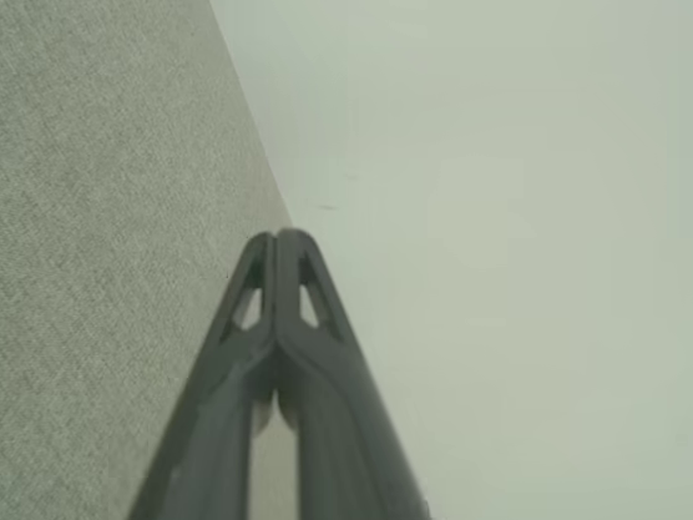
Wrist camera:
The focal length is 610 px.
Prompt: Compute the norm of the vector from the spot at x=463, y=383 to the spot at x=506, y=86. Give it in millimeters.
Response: Roughly 397 millimeters.

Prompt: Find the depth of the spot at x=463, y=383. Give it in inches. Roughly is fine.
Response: Roughly 33 inches.

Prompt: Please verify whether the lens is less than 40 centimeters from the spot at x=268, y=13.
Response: No.

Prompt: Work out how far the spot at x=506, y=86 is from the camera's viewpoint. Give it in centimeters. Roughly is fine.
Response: Roughly 61 centimeters.

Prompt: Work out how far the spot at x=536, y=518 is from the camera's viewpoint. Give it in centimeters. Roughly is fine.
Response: Roughly 98 centimeters.

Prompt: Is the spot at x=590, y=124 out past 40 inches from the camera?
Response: No.

